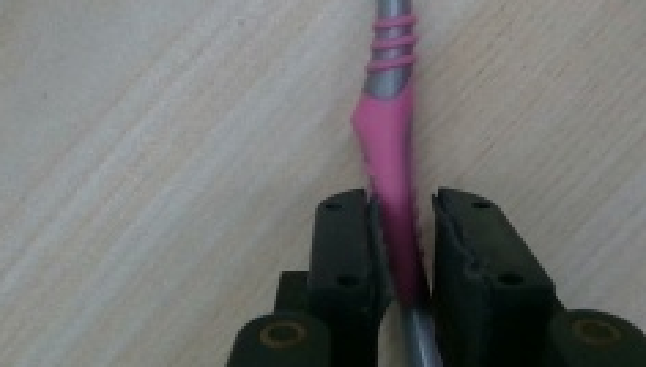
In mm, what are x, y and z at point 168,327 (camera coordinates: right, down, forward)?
(-32, 30, 124)

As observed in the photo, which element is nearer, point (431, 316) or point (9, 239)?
point (431, 316)

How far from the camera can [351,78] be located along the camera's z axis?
0.118 meters

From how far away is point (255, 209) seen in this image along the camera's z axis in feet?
0.397

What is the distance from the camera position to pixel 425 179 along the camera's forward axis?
0.118 metres

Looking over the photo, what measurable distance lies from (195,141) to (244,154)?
0.010 m

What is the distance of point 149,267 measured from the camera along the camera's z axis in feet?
0.406

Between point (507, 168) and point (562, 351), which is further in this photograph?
point (507, 168)

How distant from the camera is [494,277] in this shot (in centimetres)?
7.1

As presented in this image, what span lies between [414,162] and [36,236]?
0.258ft

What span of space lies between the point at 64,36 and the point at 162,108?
2.4 centimetres

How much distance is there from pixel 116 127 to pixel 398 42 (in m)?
0.058

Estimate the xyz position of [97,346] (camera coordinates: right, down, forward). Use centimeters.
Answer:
(-4.7, 3.4, 12.6)

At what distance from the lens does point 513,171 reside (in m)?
0.117

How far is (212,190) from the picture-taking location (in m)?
0.121

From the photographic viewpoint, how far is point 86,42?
121 mm

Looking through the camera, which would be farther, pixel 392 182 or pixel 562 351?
pixel 392 182
